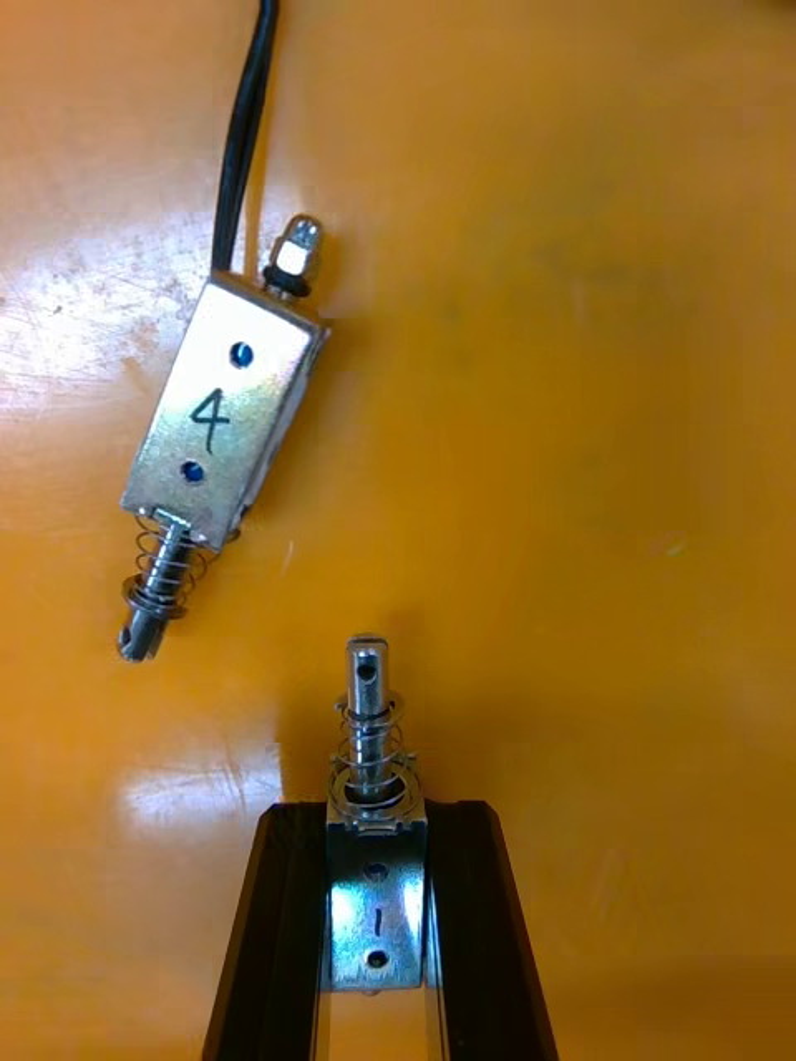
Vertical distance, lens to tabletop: 8.9 centimeters.
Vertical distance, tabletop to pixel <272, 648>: 0.0 centimeters.
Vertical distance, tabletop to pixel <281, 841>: 1.8 centimeters.
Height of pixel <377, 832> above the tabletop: 1.8 centimeters.
